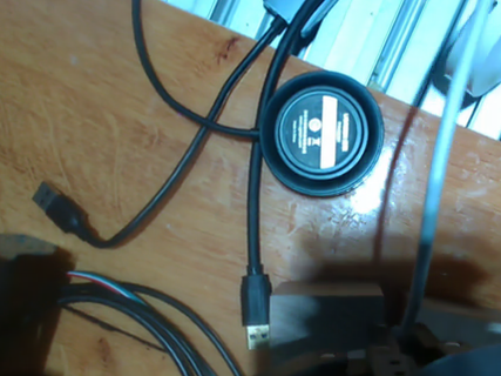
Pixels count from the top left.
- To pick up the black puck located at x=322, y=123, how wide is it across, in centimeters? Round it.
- I'd estimate 6 centimeters.
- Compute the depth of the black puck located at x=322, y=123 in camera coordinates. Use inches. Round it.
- 10 inches or so.
